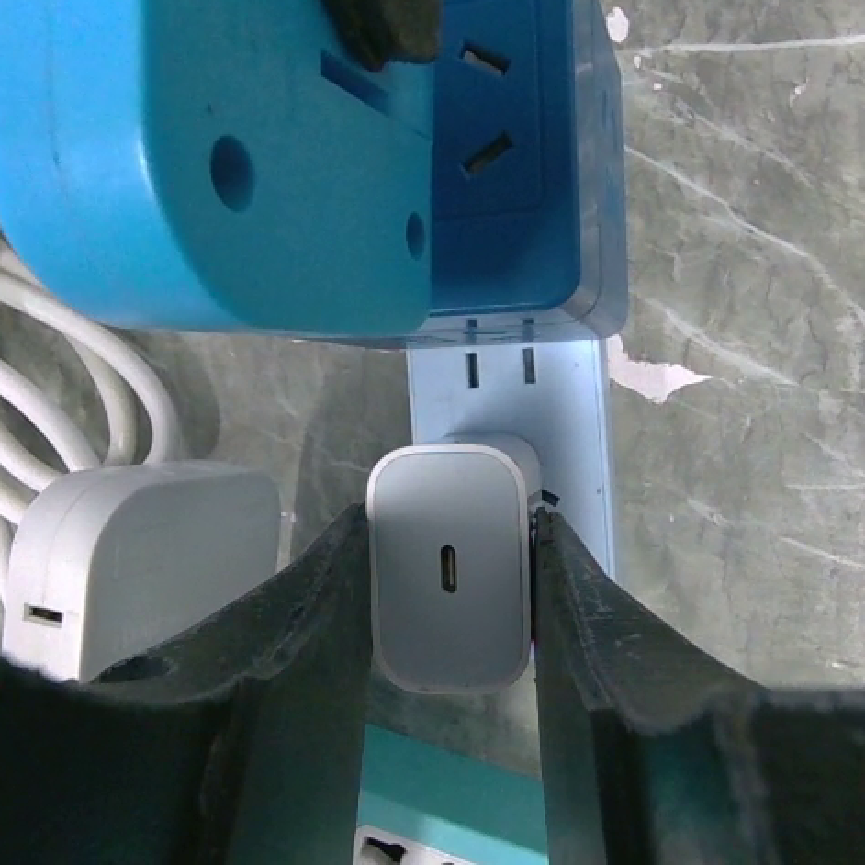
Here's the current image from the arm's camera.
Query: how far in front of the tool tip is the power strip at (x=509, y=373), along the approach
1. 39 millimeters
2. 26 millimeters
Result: 1.
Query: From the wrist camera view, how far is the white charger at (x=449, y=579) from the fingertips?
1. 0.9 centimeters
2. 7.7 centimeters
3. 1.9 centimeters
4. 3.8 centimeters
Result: 3.
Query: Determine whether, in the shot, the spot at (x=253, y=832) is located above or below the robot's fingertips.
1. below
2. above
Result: 1.
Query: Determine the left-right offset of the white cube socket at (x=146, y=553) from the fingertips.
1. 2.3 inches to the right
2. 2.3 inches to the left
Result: 2.
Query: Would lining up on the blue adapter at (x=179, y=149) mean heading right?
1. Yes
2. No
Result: 2.
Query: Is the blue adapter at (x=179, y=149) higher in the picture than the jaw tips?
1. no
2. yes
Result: 2.
